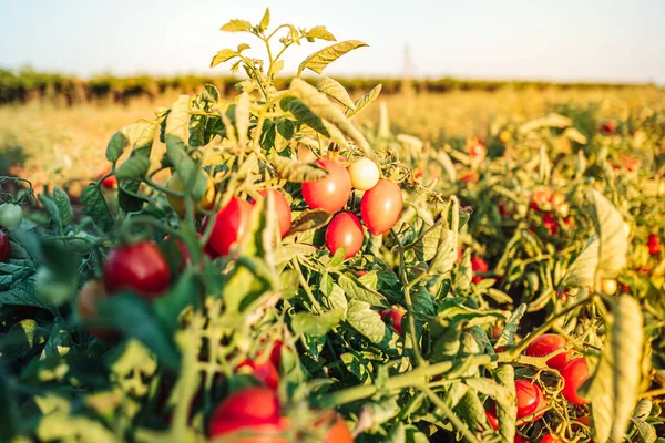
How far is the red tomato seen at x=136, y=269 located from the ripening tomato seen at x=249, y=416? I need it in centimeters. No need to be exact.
15 cm
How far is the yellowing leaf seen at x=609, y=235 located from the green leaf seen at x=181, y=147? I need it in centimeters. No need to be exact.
41 cm
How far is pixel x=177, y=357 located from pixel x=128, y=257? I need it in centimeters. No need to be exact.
10 cm
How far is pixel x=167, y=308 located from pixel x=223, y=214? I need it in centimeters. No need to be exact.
14 cm
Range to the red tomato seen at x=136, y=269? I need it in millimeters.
455 mm
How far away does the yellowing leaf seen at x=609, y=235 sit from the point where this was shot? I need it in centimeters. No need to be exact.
51 cm
